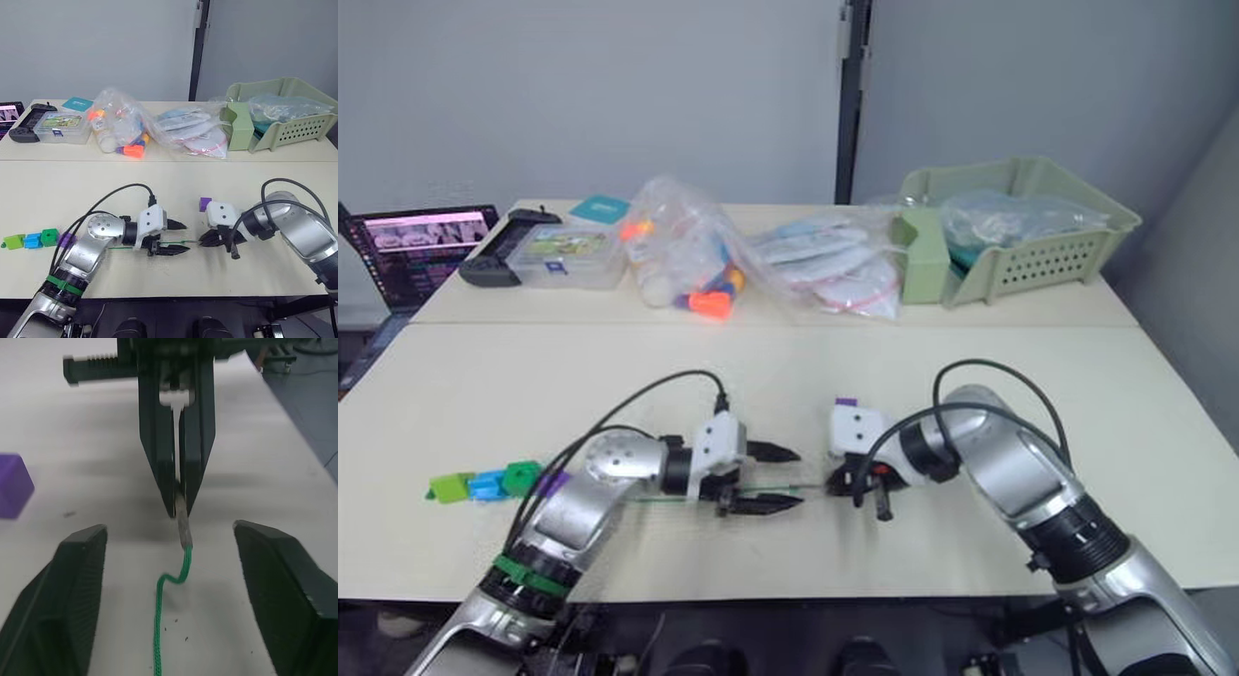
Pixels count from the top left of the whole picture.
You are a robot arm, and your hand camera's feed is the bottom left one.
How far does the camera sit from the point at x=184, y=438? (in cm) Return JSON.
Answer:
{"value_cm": 12.4}
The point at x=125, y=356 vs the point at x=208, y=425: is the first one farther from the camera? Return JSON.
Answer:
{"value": true}
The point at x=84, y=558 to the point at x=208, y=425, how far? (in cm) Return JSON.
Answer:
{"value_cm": 8.5}
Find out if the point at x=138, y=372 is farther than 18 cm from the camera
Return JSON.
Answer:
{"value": false}
